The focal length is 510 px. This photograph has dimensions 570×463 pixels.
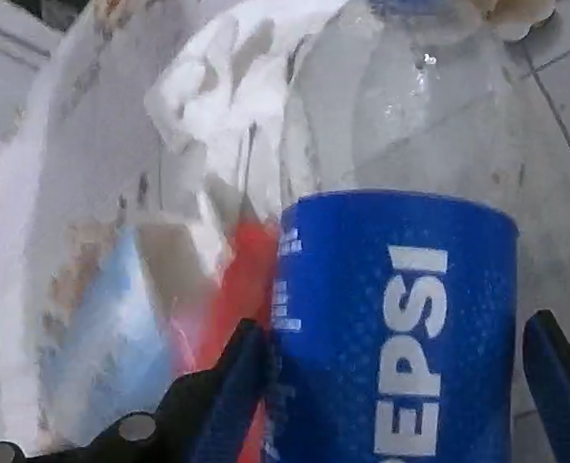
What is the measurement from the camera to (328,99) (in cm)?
12.1

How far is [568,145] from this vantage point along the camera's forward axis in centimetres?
14.1

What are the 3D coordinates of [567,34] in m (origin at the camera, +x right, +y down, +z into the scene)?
(0.095, -0.068, 0.146)

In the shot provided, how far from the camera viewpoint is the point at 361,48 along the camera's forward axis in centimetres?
12.1

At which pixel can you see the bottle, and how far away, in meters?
(396, 317), 0.096 meters

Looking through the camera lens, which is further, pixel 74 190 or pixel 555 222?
pixel 74 190

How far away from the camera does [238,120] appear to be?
0.26 metres

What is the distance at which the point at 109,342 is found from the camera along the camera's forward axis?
0.743ft

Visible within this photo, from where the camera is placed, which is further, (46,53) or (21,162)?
(46,53)

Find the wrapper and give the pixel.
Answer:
(248,267)

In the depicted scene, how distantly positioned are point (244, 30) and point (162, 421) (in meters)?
0.23

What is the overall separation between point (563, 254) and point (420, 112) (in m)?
0.07

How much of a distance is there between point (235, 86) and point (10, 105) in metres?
1.31

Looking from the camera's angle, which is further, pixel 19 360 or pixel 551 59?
pixel 19 360

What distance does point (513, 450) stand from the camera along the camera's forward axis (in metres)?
0.13

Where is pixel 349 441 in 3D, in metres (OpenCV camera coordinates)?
(0.011, 0.042, 0.095)

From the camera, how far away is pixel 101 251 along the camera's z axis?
331 millimetres

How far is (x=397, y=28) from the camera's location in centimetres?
11.9

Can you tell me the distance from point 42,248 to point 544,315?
416 mm
